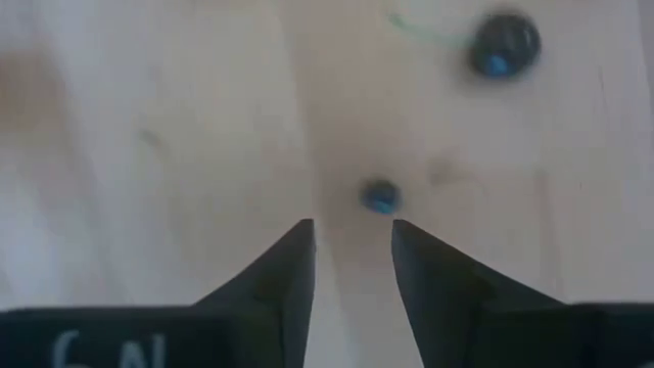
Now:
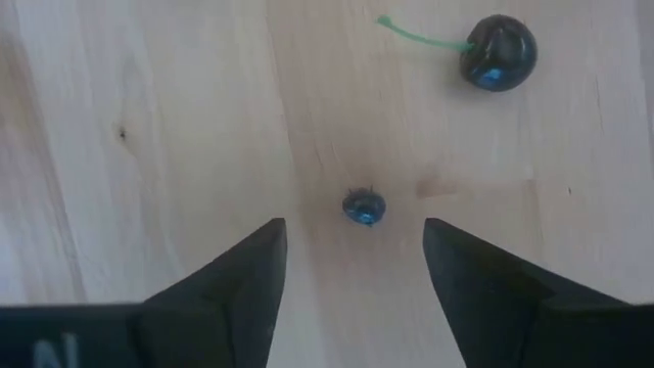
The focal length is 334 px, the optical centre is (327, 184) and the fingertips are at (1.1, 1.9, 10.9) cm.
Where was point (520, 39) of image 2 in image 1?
[524, 28]
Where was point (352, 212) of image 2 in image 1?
[369, 201]
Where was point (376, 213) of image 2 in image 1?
[393, 201]
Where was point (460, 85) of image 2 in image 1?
[468, 75]
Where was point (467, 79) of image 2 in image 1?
[474, 67]
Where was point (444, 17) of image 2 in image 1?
[451, 14]
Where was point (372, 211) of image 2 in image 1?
[389, 199]
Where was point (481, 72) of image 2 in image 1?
[486, 59]
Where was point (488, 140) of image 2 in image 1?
[497, 127]
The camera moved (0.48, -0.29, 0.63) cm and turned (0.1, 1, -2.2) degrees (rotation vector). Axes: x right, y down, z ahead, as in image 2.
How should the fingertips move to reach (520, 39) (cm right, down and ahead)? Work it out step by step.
Same point in image 1: (524, 28)
Lens distortion: small
With the camera's turn undone = (524, 28) rotated by (-0.1, -1, 2.2) degrees = (522, 38)
Disparity in x = 522 - 520 = 2 px, too small to triangulate
Depth by eye ≈ 10.9 cm
Right of the camera = (x - centre x) * depth / focal length = (520 - 327) * 10.9 / 334 = 6.3 cm
Down from the camera = (y - centre y) * depth / focal length = (39 - 184) * 10.9 / 334 = -4.7 cm
From the fingertips = (right, down, depth) - fingertips = (6.3, -4.7, 10.9) - (1.1, 1.9, 10.9) = (5.2, -6.6, 0.0) cm
Is that point where the fingertips would close? no
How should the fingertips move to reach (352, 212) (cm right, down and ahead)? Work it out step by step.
Same point in image 1: (369, 201)
Lens distortion: small, but there's too little parallax to triangulate reliably
Depth by eye ≈ 12.1 cm
Right of the camera = (x - centre x) * depth / focal length = (352 - 327) * 12.1 / 334 = 0.9 cm
Down from the camera = (y - centre y) * depth / focal length = (212 - 184) * 12.1 / 334 = 1.0 cm
From the fingertips = (right, down, depth) - fingertips = (0.9, 1.0, 12.1) - (1.1, 1.9, 10.9) = (-0.2, -0.9, 1.2) cm
Is that point where the fingertips would close? maybe
